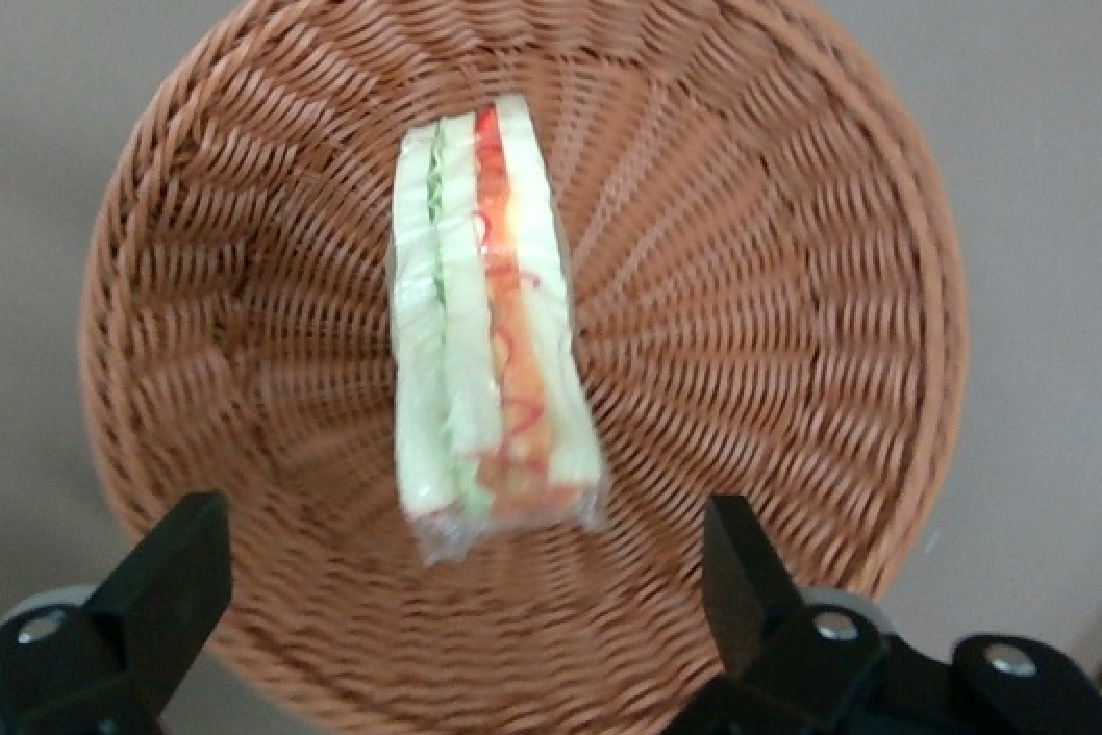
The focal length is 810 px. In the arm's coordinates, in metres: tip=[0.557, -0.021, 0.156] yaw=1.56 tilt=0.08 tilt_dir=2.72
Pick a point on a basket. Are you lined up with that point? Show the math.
Basket: pixel (259, 155)
Going straight down, the gripper lands at: (477, 460)
Error right in the image ≈ -0.079 m
Error up in the image ≈ 0.075 m
Image right, in the arm's axes = (cos(yaw), sin(yaw)) = (cos(1.56), sin(1.56)) = (0.011, 1.000)
Image up, in the arm's axes = (-sin(yaw), cos(yaw)) = (-1.000, 0.011)
Move = error right × image right + error up × image up = -0.079 × (0.011, 1.000) + 0.075 × (-1.000, 0.011) = (-0.076, -0.078) m
Target = tip + move = (0.557, -0.021) + (-0.076, -0.078) = (0.481, -0.099) m
Length of the move = √((-0.076)² + (-0.078)²) = 0.109 m
Lined up (within 0.02 m)? 0.109 ≥ 0.02, so no
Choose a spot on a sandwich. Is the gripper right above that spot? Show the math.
Sandwich: pixel (490, 334)
Going straight down, the gripper lands at: (477, 460)
Error right in the image ≈ 0.003 m
Error up in the image ≈ 0.025 m
Image right, in the arm's axes = (cos(yaw), sin(yaw)) = (cos(1.56), sin(1.56)) = (0.011, 1.000)
Image up, in the arm's axes = (-sin(yaw), cos(yaw)) = (-1.000, 0.011)
Move = error right × image right + error up × image up = 0.003 × (0.011, 1.000) + 0.025 × (-1.000, 0.011) = (-0.025, 0.003) m
Target = tip + move = (0.557, -0.021) + (-0.025, 0.003) = (0.532, -0.018) m
Length of the move = √((-0.025)² + 0.003²) = 0.025 m
Lined up (within 0.02 m)? 0.025 ≥ 0.02, so no
